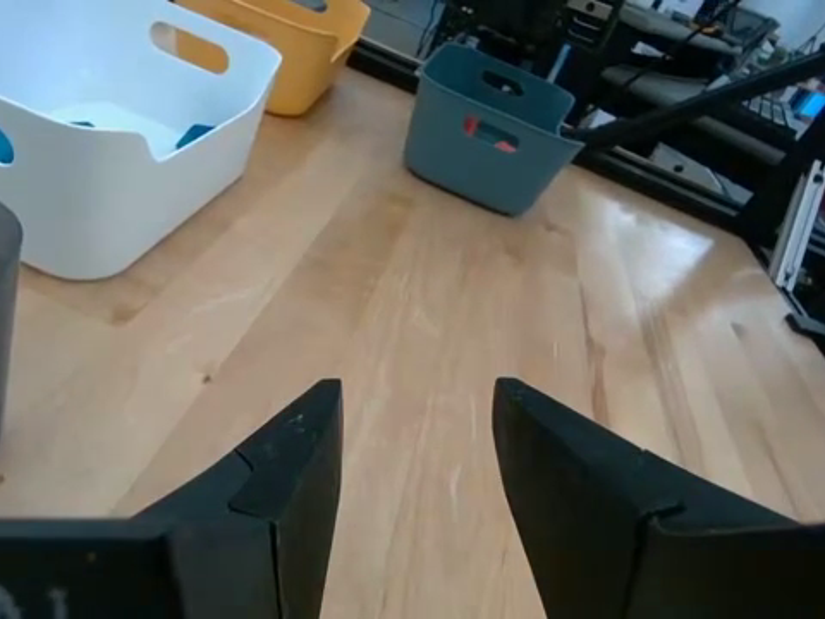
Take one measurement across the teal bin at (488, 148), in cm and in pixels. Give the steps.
True span ≈ 12.6 cm
Edge pixels: (417, 101), (564, 164)
Span in pixels = √((564 − 417)² + (164 − 101)²) = 160 px
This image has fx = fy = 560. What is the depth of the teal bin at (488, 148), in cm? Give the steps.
Distance from the camera = focal length × true span / span in pixels = 560 × 12.6 / 160 = 44.1 cm
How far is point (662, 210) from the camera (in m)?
0.639
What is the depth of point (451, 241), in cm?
40.8
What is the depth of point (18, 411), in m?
0.198
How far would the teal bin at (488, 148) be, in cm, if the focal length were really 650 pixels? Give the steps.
Distance from the camera = focal length × true span / span in pixels = 650 × 12.6 / 160 = 51.2 cm
